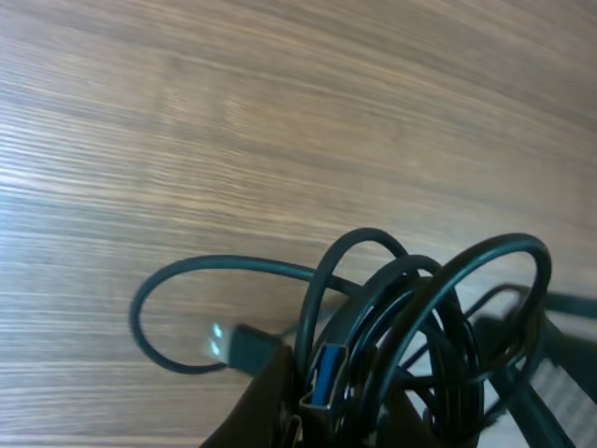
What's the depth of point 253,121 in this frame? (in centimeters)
Approximately 26.6 centimeters
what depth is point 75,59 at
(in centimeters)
Approximately 23.8 centimeters
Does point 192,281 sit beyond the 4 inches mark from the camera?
Yes
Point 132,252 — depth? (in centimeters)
Approximately 23.5 centimeters
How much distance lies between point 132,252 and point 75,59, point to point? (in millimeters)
Approximately 115 millimeters
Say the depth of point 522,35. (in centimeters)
Approximately 35.3 centimeters
